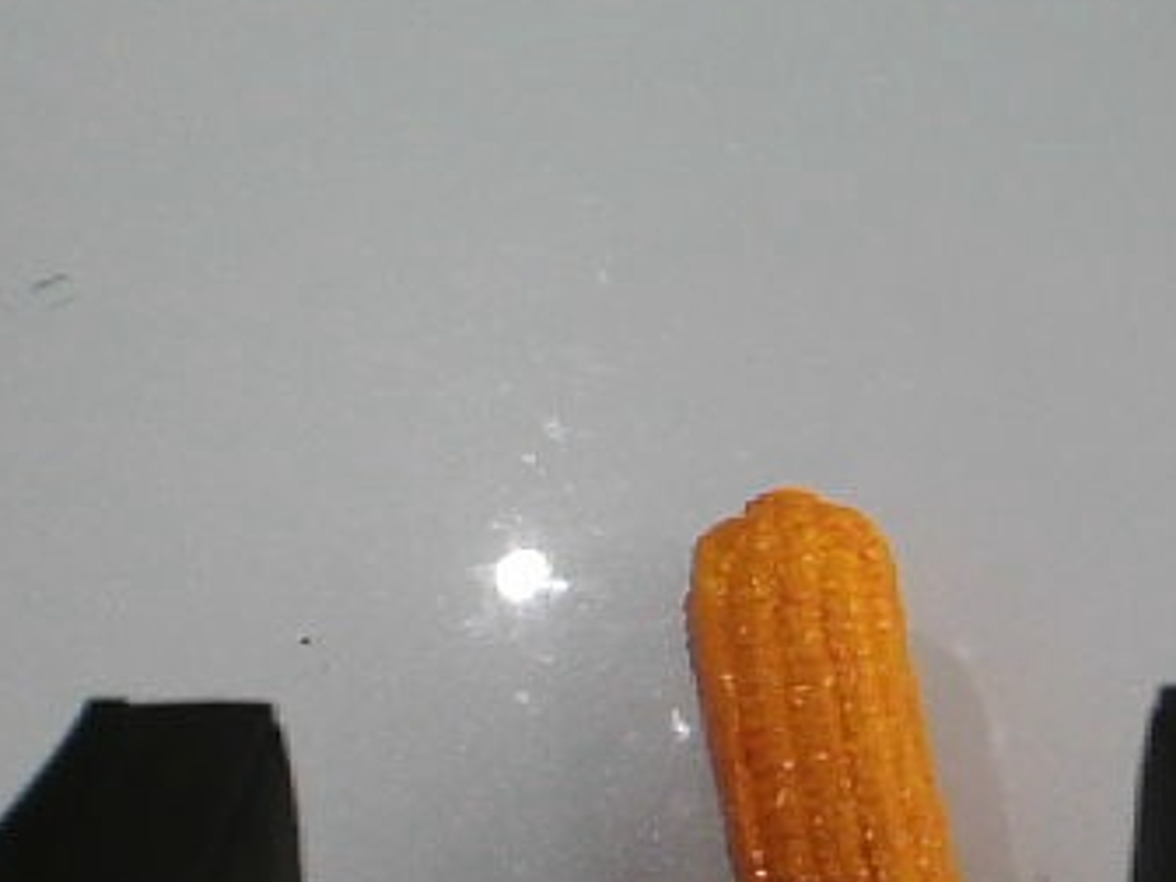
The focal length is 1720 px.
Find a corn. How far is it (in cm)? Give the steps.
Location: (838, 834)
Edges: (736, 872), (952, 826)
Apparent size = √((952 - 736)² + (872 - 826)²) = 221 px
Real size ≈ 4.2 cm
Depth = focal length × real size / apparent size = 1720 × 4.2 / 221 = 32.7 cm
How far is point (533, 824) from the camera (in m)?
0.381
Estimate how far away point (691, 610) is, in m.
0.362
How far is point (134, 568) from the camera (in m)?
0.444
